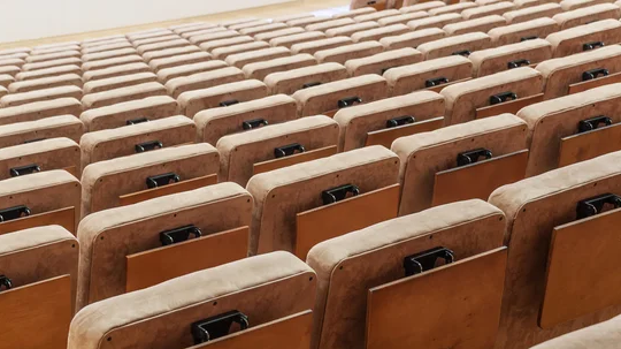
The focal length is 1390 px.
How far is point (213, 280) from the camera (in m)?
3.182
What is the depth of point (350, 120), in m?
4.938
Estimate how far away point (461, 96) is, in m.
5.197
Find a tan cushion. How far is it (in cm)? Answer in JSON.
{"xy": [308, 191], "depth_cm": 404.1}
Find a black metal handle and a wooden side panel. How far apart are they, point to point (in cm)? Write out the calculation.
Black metal handle: at (217, 326), depth ≈ 313.1 cm
Wooden side panel: at (432, 320), depth ≈ 347.9 cm
Gap across the image ≈ 51.8 cm
Depth gap = 347.9 − 313.1 = 34.8 cm
Straight-line distance = √(gap across the image² + depth gap²) = √(51.8² + 34.8²) = 62.4 cm
